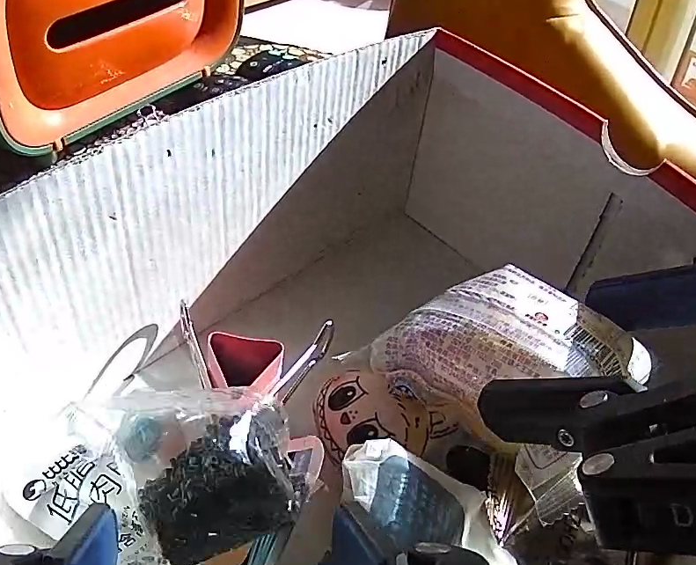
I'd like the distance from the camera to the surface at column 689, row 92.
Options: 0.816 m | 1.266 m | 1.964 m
1.964 m
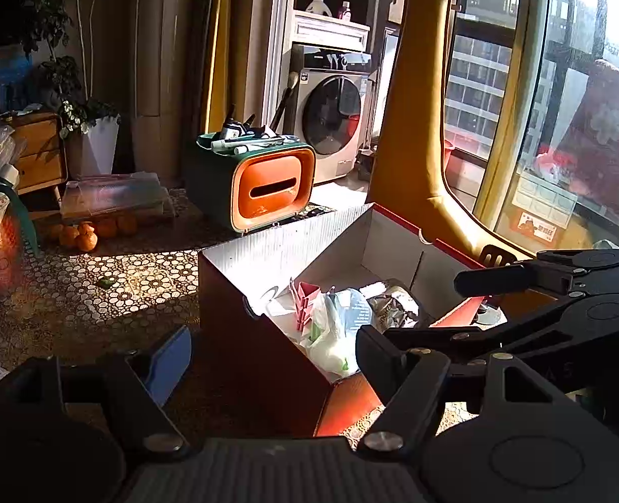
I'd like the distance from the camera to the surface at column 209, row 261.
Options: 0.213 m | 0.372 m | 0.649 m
0.372 m
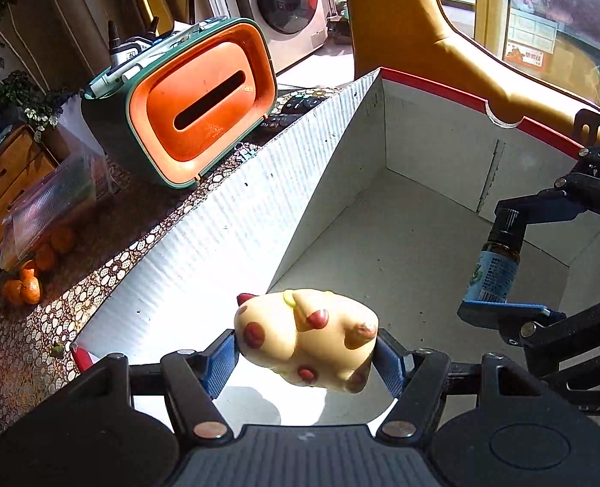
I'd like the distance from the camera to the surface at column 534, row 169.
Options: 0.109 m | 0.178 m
0.178 m
